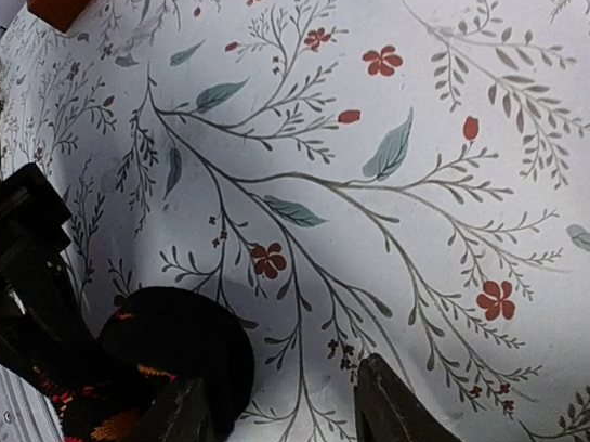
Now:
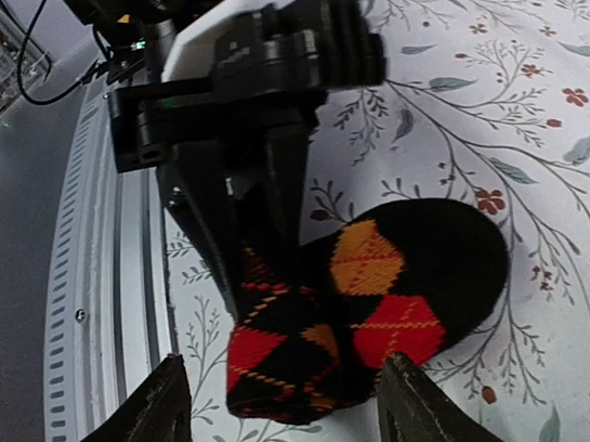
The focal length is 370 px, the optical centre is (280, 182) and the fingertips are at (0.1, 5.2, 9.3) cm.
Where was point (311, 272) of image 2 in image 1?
[102, 365]
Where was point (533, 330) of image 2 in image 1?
[337, 416]
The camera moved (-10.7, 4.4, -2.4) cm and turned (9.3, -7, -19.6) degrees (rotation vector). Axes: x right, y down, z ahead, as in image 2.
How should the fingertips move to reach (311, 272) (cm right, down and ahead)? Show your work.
Same point in image 1: (102, 365)
Lens distortion: too large to triangulate
Depth by eye: about 17.0 cm
Right of the camera = (x - centre x) * depth / focal length = (311 - 280) * 17.0 / 370 = 1.4 cm
Down from the camera = (y - centre y) * depth / focal length = (272 - 182) * 17.0 / 370 = 4.1 cm
From the fingertips = (right, down, depth) - fingertips = (1.4, 4.1, 17.0) - (0.1, 5.2, 9.3) = (1.3, -1.1, 7.7) cm
Would closing now pinch that exact spot? no
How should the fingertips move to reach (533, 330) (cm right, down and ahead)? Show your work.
Same point in image 1: (337, 416)
Lens distortion: too large to triangulate
Depth by eye: about 12.4 cm
Right of the camera: about 10.8 cm
Down from the camera: about 6.4 cm
From the fingertips = (right, down, depth) - fingertips = (10.8, 6.4, 12.4) - (0.1, 5.2, 9.3) = (10.7, 1.2, 3.1) cm
Would closing now pinch that exact spot? no
